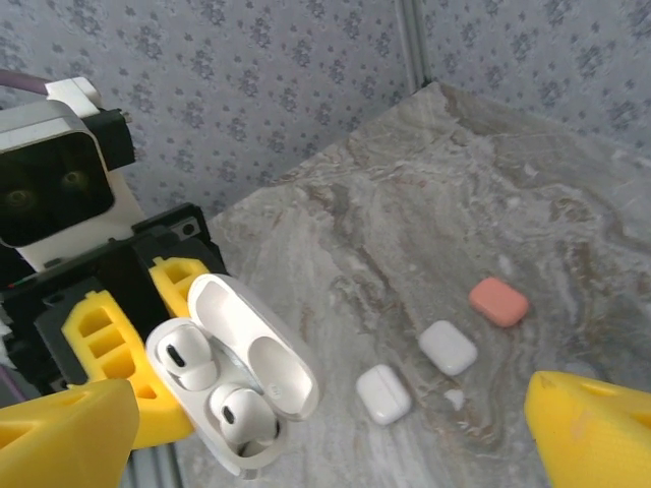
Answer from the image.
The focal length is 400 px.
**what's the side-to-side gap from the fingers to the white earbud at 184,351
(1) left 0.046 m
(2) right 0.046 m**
1

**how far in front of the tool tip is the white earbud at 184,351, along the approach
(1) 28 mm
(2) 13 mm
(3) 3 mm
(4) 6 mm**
1

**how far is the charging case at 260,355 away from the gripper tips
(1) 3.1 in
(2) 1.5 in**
2

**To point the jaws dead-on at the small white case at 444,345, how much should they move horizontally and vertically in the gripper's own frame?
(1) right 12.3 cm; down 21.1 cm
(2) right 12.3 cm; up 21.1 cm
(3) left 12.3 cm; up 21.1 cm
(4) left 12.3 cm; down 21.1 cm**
1

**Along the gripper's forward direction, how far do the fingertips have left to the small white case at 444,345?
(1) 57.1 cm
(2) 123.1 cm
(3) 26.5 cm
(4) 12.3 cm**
3

